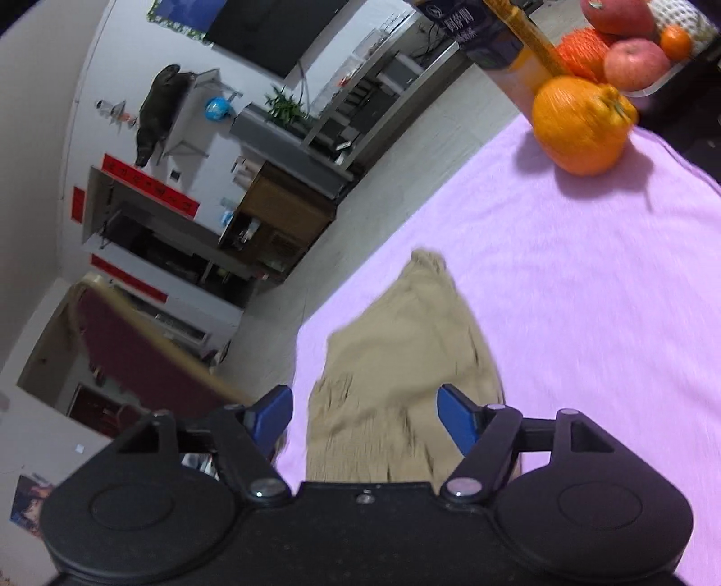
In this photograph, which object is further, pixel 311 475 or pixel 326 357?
pixel 326 357

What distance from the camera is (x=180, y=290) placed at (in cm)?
324.8

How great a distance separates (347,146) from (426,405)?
2.12m

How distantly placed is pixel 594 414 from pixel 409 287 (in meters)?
0.28

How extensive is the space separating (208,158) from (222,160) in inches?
4.70

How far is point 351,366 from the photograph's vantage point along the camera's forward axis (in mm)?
428

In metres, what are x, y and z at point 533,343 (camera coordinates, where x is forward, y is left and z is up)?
(0.248, -0.135, -0.025)

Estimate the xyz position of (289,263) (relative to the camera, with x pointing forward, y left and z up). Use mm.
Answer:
(2524, 604, 382)

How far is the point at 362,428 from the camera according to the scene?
0.36 metres

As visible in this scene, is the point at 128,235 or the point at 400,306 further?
the point at 128,235

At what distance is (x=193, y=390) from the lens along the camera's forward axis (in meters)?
0.57

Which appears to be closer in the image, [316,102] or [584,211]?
[584,211]

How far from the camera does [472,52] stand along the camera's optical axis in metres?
0.25

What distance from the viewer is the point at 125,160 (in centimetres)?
202.2

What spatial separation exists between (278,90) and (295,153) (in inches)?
19.09

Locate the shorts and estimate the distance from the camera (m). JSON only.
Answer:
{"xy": [397, 388], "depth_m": 0.344}

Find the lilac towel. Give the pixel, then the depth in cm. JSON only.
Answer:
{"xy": [586, 289], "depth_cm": 22.3}

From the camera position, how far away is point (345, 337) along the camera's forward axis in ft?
1.58

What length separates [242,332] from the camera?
10.486ft
